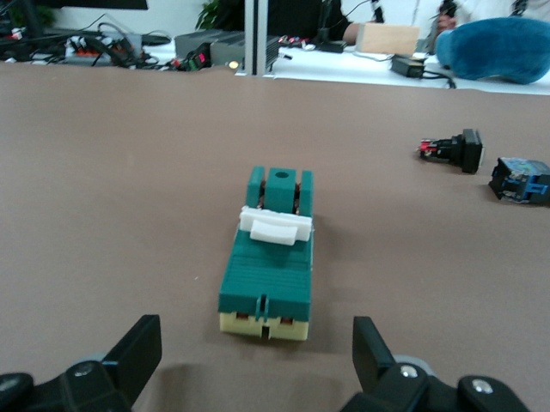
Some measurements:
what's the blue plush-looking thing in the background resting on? It's resting on the white desk at the back.
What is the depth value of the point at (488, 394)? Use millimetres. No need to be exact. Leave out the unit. 94
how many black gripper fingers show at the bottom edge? Two black gripper fingers are showing.
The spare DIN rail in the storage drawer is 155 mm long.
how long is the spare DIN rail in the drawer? The spare DIN rail is 155 mm long.
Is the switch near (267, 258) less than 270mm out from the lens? Yes.
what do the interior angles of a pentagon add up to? They add up to 540 degrees.
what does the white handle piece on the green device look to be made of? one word Plastic
